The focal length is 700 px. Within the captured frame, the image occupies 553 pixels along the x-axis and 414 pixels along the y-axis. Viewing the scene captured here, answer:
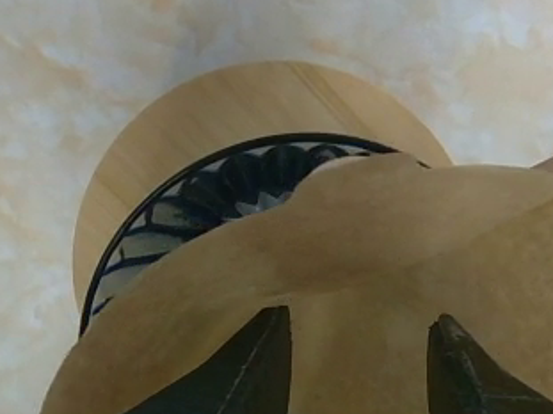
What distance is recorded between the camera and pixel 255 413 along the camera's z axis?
10.4cm

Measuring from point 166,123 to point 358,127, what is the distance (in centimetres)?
5.5

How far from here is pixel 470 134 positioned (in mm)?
354

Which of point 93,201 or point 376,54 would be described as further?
point 376,54

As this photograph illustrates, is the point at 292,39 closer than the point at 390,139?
No

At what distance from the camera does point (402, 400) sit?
6.35 inches

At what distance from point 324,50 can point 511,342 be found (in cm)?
22.7

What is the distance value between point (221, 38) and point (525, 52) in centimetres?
15.6

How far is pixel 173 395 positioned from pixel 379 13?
0.29 meters

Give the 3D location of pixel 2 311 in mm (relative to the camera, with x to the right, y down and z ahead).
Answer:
(-128, 50, 340)

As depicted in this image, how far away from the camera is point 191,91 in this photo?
20.3cm

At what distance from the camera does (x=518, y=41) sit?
354mm

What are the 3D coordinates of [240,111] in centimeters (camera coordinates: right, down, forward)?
(-1.0, -2.7, 20.3)

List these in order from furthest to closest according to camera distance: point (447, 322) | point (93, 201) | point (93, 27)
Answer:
point (93, 27) > point (93, 201) > point (447, 322)

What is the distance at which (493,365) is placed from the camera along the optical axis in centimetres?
10.7

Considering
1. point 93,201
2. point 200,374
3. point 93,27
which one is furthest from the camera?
point 93,27

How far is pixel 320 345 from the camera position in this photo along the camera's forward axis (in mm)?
162

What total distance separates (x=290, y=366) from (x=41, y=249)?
0.22m

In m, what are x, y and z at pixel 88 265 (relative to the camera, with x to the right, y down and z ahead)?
(-0.053, 0.017, 0.203)

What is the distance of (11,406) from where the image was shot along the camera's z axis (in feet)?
1.12

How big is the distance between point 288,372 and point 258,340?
2.4 centimetres

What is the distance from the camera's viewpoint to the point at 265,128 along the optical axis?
0.668 ft
